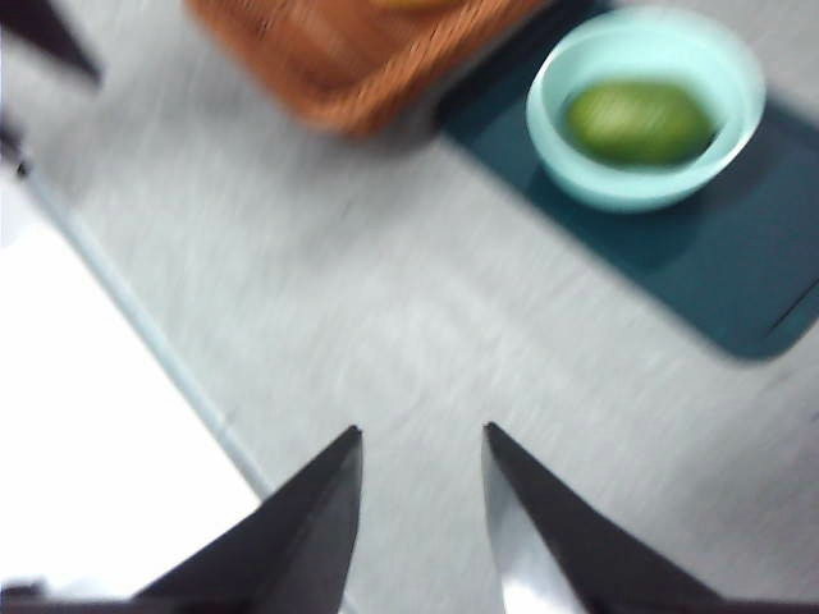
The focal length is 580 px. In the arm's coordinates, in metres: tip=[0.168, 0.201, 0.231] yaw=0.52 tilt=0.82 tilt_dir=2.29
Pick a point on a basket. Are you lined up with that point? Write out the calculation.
Basket: at (361, 54)
Going straight down, the gripper lands at: (496, 520)
Gap right in the picture ≈ -0.085 m
Gap up in the picture ≈ 0.328 m
Picture right, in the arm's axes = (cos(yaw), sin(yaw)) = (cos(0.52), sin(0.52)) = (0.868, 0.497)
Picture up, in the arm's axes = (-sin(yaw), cos(yaw)) = (-0.497, 0.868)
Move = gap right × picture right + gap up × picture up = -0.085 × (0.868, 0.497) + 0.328 × (-0.497, 0.868) = (-0.237, 0.242) m
Goal = tip + move = (0.168, 0.201) + (-0.237, 0.242) = (-0.069, 0.443) m
Distance to move = √((-0.237)² + 0.242²) = 0.339 m
Lined up (within 0.02 m)? 0.339 ≥ 0.02, so no
